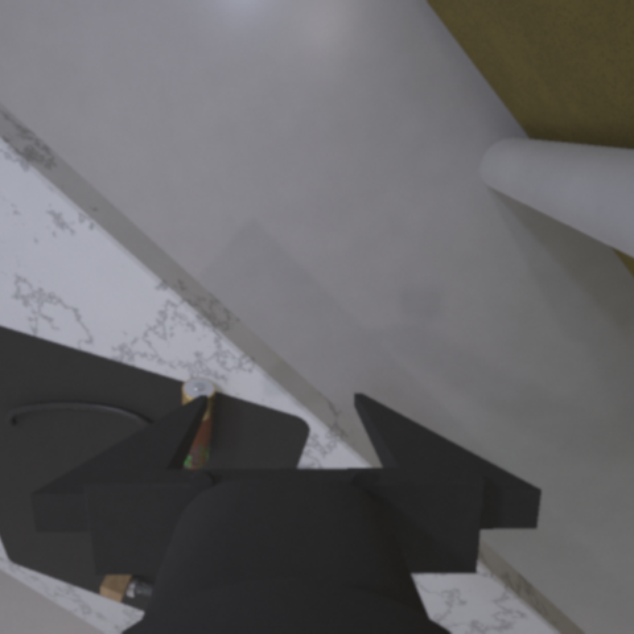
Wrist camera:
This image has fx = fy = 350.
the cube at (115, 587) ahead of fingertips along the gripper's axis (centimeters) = 18.8
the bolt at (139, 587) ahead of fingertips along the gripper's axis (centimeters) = 19.8
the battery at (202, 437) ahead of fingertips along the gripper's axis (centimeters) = 8.5
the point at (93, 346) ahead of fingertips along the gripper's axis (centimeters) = 10.0
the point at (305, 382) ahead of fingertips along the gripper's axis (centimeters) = 10.5
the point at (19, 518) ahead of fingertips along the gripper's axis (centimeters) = 21.4
